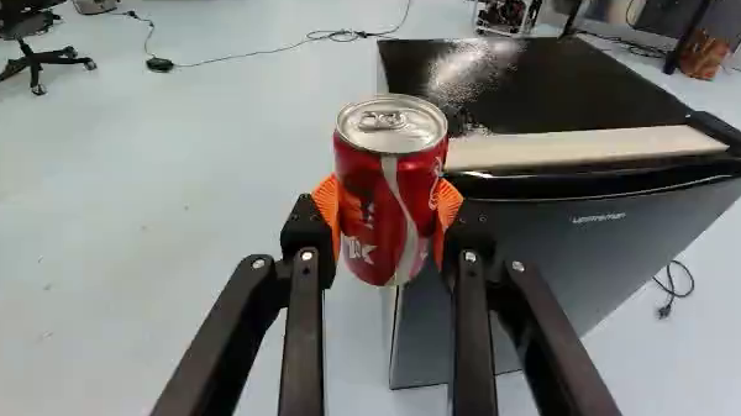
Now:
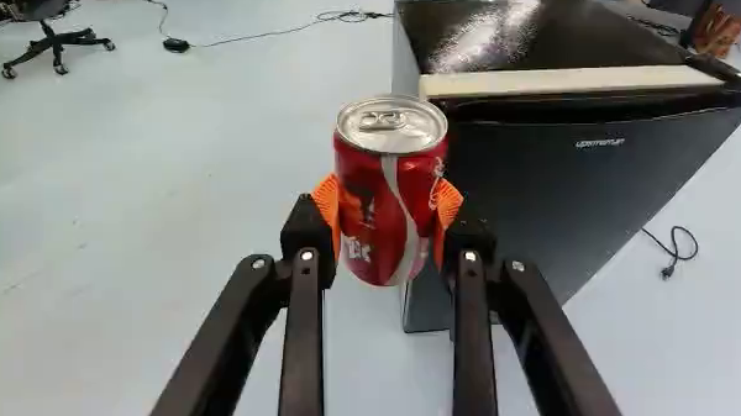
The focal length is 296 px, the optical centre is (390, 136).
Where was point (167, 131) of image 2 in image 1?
[144, 158]
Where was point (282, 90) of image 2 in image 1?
[268, 114]
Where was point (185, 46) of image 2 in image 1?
[170, 65]
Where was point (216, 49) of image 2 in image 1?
[204, 69]
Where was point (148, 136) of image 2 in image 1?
[124, 164]
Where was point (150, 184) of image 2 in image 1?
[122, 219]
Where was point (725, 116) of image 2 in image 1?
[729, 185]
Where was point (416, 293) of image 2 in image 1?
[402, 353]
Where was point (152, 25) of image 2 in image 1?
[137, 43]
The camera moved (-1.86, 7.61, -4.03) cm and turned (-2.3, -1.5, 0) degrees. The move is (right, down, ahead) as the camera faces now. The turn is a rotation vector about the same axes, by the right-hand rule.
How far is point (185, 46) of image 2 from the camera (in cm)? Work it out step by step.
In image 1: (170, 65)
Lens distortion: small
With the camera's turn undone = (170, 65) rotated by (2.3, 1.5, 0) degrees = (180, 54)
Shift in y = 54 − 46 = 8 px, too small to triangulate
Depth by eye ≈ 218.8 cm
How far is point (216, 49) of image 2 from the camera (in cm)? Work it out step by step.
In image 1: (204, 69)
Lens distortion: small
With the camera's turn undone = (204, 69) rotated by (2.3, 1.5, 0) degrees = (213, 58)
Shift in y = 58 − 49 = 9 px, too small to triangulate
Depth by eye ≈ 222.4 cm
